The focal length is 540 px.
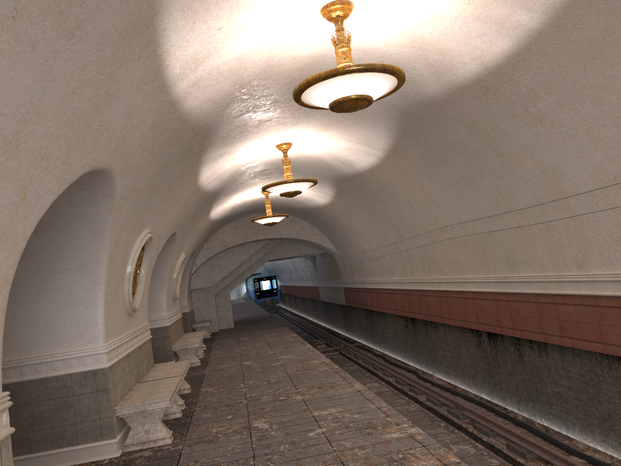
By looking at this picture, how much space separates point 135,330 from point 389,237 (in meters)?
6.93

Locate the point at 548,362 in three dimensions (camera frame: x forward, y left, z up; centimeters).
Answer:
(754, -334, -182)

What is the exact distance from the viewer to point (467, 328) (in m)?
10.0

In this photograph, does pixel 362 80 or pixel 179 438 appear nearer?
pixel 362 80

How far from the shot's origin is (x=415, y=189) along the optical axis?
9.82 meters

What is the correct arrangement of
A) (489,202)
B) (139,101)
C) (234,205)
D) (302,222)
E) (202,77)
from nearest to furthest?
(139,101) → (202,77) → (489,202) → (234,205) → (302,222)

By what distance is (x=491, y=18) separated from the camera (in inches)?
189

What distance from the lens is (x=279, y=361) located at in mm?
10848

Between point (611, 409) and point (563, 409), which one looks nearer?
point (611, 409)

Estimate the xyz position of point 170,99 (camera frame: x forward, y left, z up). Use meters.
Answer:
(5.00, 1.30, 1.24)

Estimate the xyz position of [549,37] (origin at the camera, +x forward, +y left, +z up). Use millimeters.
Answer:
(4723, -2101, 1712)

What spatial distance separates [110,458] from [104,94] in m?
4.09

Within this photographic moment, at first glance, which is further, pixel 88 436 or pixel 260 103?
pixel 260 103

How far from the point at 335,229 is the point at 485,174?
391 inches

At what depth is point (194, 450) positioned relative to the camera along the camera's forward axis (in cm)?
573

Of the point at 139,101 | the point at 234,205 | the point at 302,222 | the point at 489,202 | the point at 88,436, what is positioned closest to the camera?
the point at 139,101

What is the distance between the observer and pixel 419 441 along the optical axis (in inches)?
197

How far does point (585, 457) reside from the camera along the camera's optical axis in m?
6.47

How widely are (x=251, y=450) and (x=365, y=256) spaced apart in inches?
427

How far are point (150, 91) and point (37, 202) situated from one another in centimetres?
140

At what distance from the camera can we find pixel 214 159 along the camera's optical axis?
8569 mm

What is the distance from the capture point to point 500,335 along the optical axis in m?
8.83

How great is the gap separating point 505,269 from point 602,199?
2.59 m
